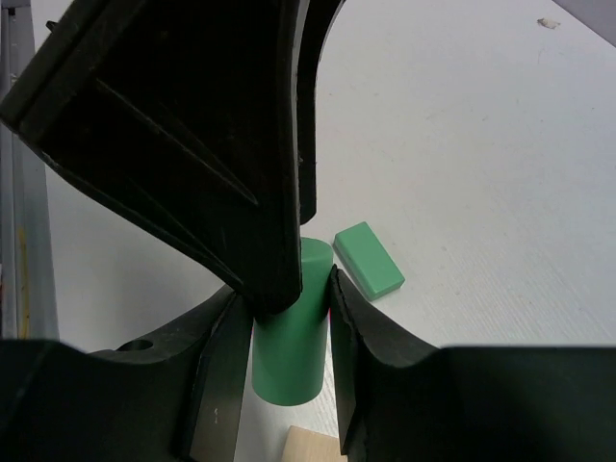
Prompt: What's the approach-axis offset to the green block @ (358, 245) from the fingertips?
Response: ~104 mm

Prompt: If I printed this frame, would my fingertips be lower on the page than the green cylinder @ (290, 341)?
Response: no

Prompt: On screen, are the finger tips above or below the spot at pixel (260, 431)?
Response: above

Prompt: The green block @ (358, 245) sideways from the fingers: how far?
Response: 46 mm to the right

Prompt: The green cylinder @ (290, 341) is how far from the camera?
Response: ~135 mm

